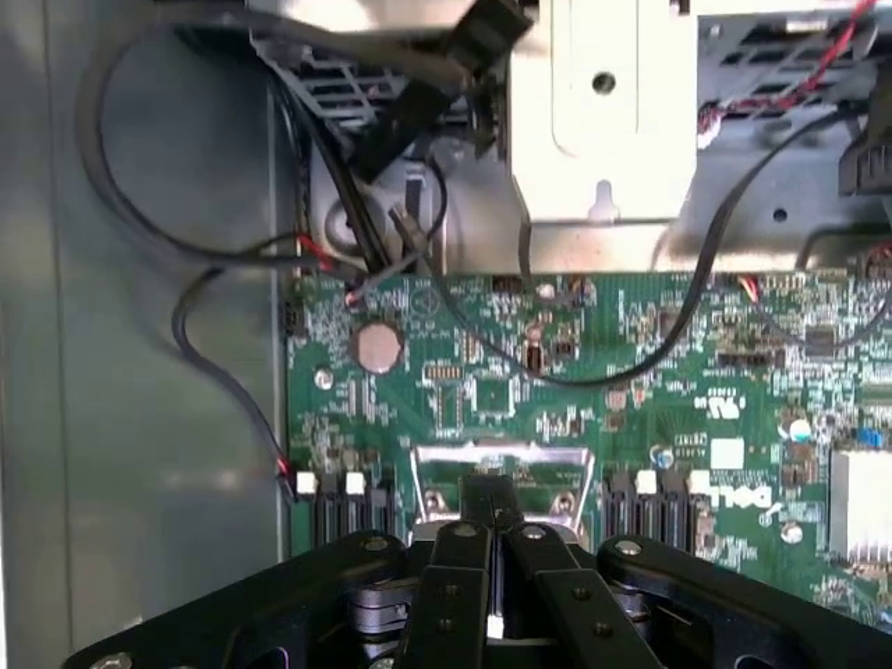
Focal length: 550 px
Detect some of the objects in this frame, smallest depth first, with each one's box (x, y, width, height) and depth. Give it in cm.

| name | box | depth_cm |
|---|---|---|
| black cable | [75, 3, 396, 265] | 14.4 |
| red wire | [297, 234, 35, 36] | 19.4 |
| black cable | [750, 287, 142, 67] | 20.3 |
| silver heat sink | [829, 452, 63, 112] | 21.1 |
| green circuit board | [287, 270, 605, 354] | 22.4 |
| silver coin cell battery | [350, 322, 54, 53] | 22.9 |
| black plastic connector | [280, 295, 28, 44] | 23.0 |
| black cable | [273, 71, 117, 204] | 23.9 |

